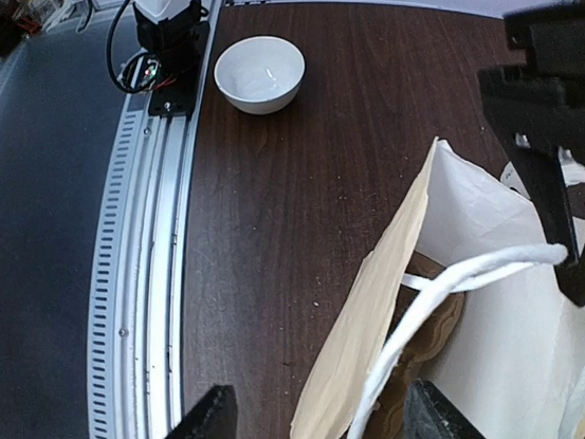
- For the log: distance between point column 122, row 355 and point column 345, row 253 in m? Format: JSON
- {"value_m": 0.297}
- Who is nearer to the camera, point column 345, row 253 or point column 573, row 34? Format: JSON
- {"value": "point column 573, row 34"}
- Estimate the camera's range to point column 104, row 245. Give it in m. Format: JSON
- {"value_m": 0.424}
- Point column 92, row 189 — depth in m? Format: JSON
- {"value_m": 0.451}
